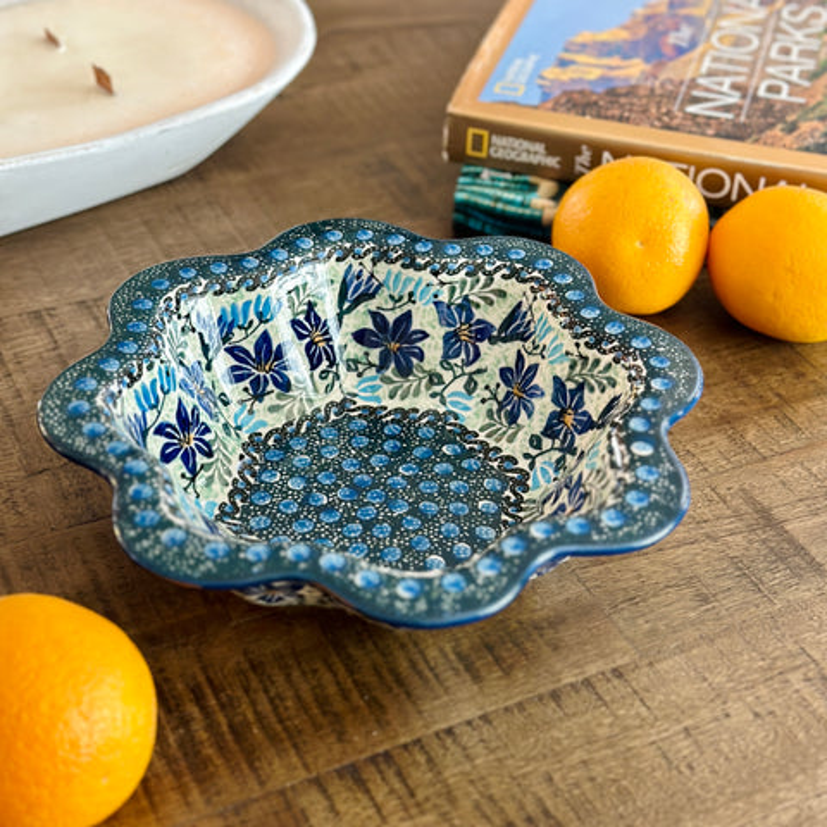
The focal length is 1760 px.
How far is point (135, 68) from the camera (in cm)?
87.6
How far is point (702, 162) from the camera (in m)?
0.83
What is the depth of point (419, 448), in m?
0.72
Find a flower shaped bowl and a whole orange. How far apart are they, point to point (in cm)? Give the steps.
Flower shaped bowl: pixel (376, 421), depth ~ 74.0 cm
Whole orange: pixel (634, 231), depth ~ 75.8 cm
Gap across the image ~ 13.8 cm
Depth gap = 75.8 - 74.0 = 1.8 cm
Distance = sqrt(gap across the image**2 + depth gap**2) = sqrt(13.8**2 + 1.8**2) = 13.9 cm
